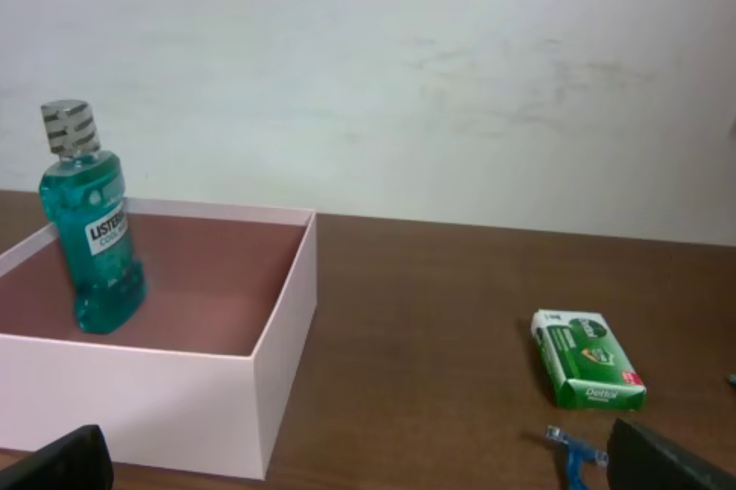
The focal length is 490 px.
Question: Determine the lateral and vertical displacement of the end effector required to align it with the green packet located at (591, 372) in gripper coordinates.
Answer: Right: 168 millimeters and down: 134 millimeters.

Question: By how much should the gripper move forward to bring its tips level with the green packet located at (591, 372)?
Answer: 209 millimeters.

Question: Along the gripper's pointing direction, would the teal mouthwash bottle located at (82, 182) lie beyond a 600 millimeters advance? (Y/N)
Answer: N.

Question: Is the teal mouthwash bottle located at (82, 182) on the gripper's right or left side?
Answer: Left.

